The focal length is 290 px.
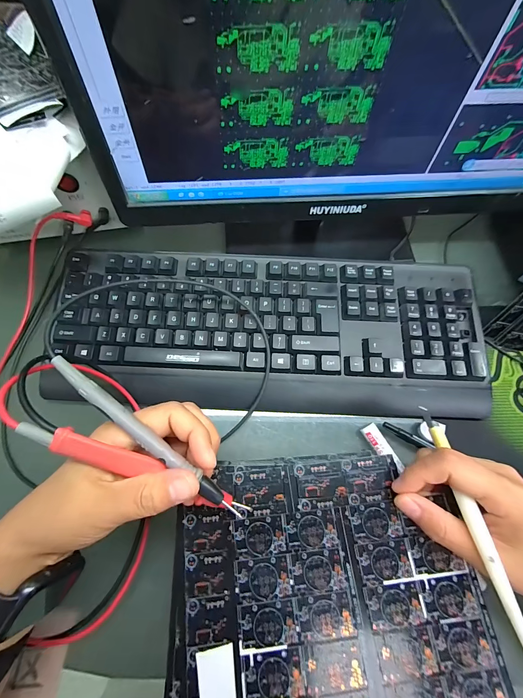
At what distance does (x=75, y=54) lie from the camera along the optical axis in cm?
17.7

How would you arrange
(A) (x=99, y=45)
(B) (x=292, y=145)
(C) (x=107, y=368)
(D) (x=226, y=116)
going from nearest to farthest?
(A) (x=99, y=45)
(D) (x=226, y=116)
(B) (x=292, y=145)
(C) (x=107, y=368)

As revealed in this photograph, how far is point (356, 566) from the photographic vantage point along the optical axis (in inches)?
8.20

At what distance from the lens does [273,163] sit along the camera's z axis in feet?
0.826

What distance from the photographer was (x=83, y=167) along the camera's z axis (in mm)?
270

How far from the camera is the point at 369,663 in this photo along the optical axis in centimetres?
19.2

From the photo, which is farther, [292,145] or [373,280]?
[373,280]

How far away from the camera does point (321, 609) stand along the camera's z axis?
19.9 centimetres

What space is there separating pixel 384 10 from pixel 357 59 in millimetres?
24

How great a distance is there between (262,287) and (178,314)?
90mm

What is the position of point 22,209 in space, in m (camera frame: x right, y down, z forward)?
(-0.178, -0.104, 0.202)

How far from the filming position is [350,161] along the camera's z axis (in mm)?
257

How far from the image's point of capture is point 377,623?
19.9cm

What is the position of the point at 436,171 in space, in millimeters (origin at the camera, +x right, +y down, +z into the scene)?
(161, -165, 271)

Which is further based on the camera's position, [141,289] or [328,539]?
[141,289]

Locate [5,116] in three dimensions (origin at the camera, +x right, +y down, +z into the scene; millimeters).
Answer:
(-186, -169, 194)

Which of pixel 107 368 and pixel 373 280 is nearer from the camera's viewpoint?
pixel 107 368

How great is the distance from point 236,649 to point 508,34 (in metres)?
0.433

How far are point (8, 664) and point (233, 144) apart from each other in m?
0.397

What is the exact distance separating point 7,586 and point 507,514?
0.299 m

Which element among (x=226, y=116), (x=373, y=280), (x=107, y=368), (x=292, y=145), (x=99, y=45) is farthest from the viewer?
(x=373, y=280)

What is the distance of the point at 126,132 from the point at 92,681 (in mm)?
424

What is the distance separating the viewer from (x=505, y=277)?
0.378m
